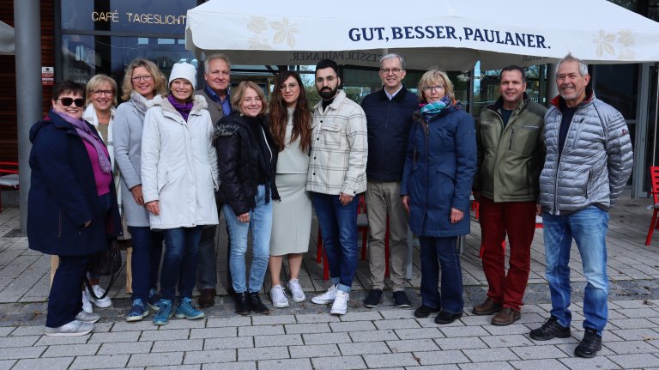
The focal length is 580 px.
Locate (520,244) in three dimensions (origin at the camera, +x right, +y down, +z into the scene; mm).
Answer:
(1356, 420, 4090)

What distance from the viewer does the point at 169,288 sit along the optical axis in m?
4.14

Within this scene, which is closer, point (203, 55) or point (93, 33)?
point (203, 55)

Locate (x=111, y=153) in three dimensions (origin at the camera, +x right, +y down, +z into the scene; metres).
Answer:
(-1.62, -0.24, 4.28)

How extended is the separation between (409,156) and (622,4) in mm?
8549

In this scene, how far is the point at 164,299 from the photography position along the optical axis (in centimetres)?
414

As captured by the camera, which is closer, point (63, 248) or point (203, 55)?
point (63, 248)

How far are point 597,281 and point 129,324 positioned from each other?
317 centimetres

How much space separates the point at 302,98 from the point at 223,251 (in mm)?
2511

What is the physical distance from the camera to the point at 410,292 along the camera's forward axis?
15.9 feet

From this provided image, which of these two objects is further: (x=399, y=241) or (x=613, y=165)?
(x=399, y=241)

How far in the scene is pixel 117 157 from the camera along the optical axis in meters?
4.04

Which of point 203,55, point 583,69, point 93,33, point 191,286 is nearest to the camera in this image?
point 583,69

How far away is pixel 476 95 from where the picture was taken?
10500mm

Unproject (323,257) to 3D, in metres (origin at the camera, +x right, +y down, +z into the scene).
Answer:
(-0.06, 0.68, 5.45)

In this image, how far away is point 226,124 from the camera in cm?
407

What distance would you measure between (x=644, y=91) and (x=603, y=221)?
324 inches

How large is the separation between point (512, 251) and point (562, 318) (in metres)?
0.55

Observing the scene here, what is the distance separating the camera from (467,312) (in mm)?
4391

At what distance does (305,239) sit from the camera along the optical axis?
4605 mm

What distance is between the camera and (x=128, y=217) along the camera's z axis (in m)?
4.11

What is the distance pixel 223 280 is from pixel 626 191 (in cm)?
867

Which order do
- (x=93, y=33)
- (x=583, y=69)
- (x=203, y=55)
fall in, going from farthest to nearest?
1. (x=93, y=33)
2. (x=203, y=55)
3. (x=583, y=69)
